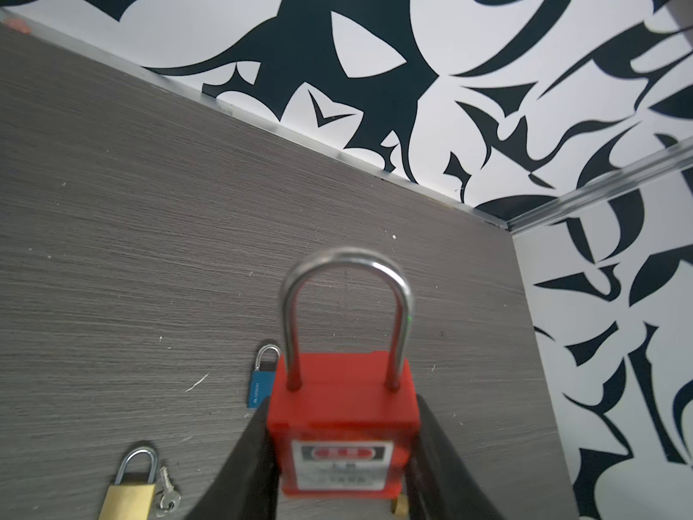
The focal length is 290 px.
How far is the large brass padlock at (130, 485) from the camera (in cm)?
23.9
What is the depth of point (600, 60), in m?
0.408
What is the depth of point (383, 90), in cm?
44.6
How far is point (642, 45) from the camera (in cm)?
38.8
